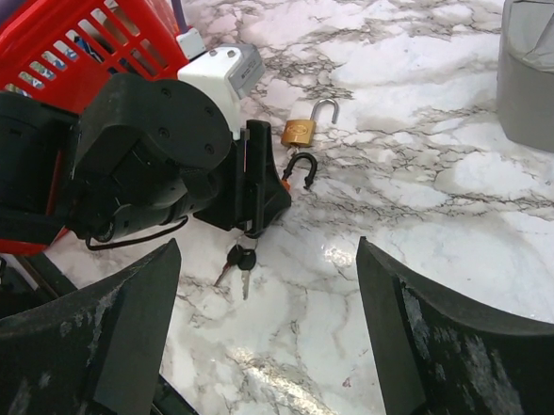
**Question:** the brass padlock at (299, 131) further than 20cm from cam
**Answer:** yep

**Question:** i need the depth for the point at (349, 271)
Tell me briefly.
**Answer:** The point at (349, 271) sits 35.6cm from the camera.

**Question:** The point at (132, 329) and the point at (35, 210): which of them is farther from the lens? Answer in a sentence.
**Answer:** As for the point at (132, 329) and the point at (35, 210), the farther away is the point at (35, 210).

**Question:** What distance separates the point at (375, 62) from the camera? Tell me briefly.
**Answer:** The point at (375, 62) is at a depth of 43.3cm.

**Question:** For this image, determine the depth of the point at (154, 404). Answer in a sentence.
**Answer:** In this image, the depth of the point at (154, 404) is roughly 39.4cm.

**Question:** Quick one: depth of the point at (287, 62)? Tell me briefly.
**Answer:** The camera is separated from the point at (287, 62) by 49.6cm.

**Question:** Let me know the depth of the point at (128, 376). Answer in a sentence.
**Answer:** From where the picture was taken, the point at (128, 376) is about 10.1cm away.

